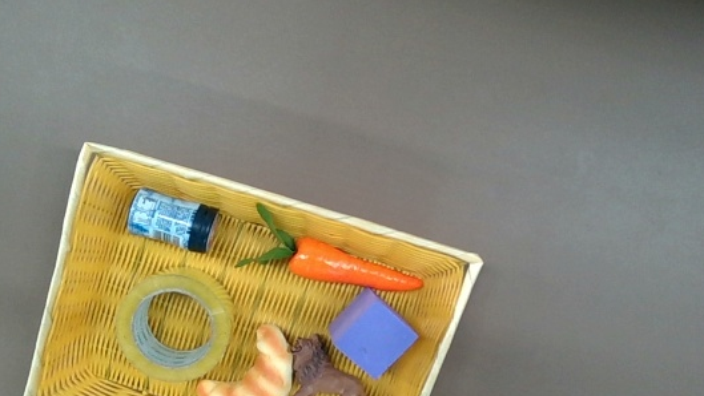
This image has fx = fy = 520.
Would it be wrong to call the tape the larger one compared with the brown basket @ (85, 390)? Yes.
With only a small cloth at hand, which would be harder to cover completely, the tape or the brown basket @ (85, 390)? The brown basket.
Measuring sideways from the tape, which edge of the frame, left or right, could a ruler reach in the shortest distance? Left.
